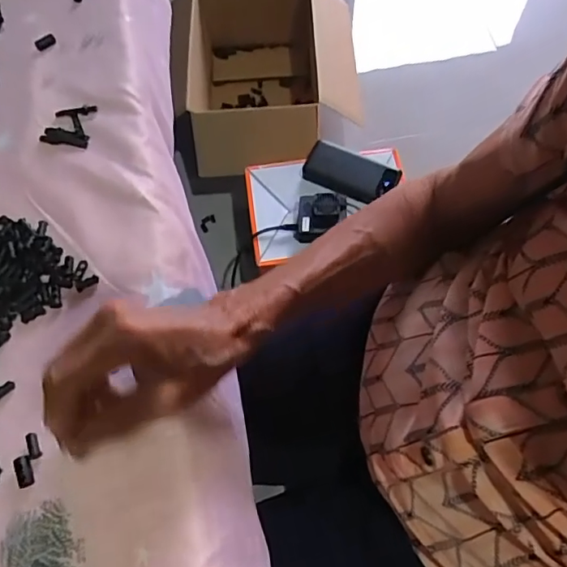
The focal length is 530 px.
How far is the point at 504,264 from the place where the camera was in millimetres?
354

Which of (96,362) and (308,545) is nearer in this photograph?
(96,362)

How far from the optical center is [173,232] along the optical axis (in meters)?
0.431

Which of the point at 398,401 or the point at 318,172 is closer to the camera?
the point at 398,401

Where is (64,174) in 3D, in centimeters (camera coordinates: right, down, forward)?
(-18.0, -9.0, 43.7)

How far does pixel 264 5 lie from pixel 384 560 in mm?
1121

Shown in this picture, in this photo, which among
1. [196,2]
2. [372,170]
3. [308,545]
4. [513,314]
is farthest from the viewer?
[196,2]

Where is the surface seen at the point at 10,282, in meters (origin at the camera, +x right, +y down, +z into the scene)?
(-0.203, -0.001, 0.399)

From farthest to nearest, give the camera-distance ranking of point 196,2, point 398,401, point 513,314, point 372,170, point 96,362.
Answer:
1. point 196,2
2. point 372,170
3. point 398,401
4. point 513,314
5. point 96,362

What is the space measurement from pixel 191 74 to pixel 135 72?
0.799m

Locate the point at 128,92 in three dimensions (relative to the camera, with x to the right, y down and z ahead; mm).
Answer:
(-137, -170, 468)

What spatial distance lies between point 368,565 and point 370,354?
0.657 ft

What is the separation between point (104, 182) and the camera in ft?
1.420

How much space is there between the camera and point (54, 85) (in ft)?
1.561

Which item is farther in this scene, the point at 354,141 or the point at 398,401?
the point at 354,141

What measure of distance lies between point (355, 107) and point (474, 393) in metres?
1.176

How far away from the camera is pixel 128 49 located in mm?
511

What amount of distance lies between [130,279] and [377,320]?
215mm

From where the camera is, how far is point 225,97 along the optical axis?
120.4 centimetres

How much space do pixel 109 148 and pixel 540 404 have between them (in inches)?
15.00

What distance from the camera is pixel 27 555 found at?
1.075 ft

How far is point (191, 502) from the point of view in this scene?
0.340 m

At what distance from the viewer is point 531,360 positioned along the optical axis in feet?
1.067
